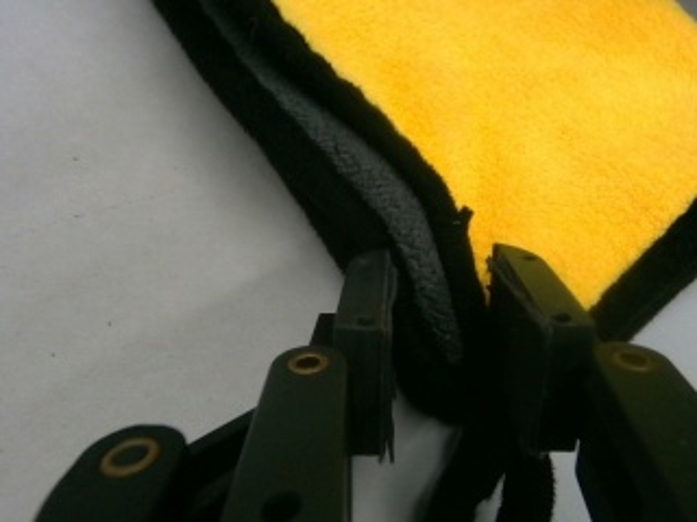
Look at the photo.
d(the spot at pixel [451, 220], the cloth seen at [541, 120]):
4.9cm.
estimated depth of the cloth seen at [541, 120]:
12.6cm.
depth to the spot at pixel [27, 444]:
9.8cm.
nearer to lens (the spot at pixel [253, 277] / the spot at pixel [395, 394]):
The spot at pixel [395, 394].
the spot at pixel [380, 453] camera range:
7.5cm.
